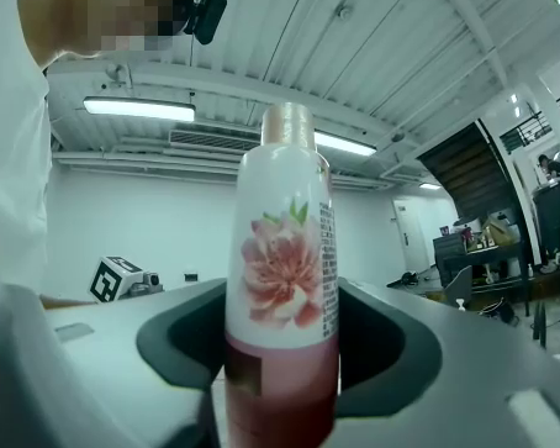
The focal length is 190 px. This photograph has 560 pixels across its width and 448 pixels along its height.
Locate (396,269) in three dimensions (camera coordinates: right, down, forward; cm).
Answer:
(263.5, 112.6, 384.7)

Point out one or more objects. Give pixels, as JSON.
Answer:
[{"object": "bottle", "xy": [283, 286]}]

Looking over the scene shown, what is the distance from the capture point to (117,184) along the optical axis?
229.6 centimetres

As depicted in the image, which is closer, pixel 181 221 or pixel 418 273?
pixel 181 221

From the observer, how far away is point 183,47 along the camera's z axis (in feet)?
3.522

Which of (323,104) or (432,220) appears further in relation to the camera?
(432,220)

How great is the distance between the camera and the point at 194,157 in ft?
7.675

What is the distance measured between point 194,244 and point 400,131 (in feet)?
11.182

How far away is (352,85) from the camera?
161.7cm

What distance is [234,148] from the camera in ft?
7.609

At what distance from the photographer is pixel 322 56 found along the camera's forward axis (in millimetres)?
1272

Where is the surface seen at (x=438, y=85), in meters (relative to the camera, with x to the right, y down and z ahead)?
(2.026, -1.672, 1.472)

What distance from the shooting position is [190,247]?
2.576m

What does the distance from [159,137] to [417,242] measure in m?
6.101

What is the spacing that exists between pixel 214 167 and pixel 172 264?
1.500 meters

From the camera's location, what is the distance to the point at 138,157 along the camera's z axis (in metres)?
2.064

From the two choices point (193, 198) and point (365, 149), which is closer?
point (365, 149)

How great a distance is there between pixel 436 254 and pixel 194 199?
160.92 inches
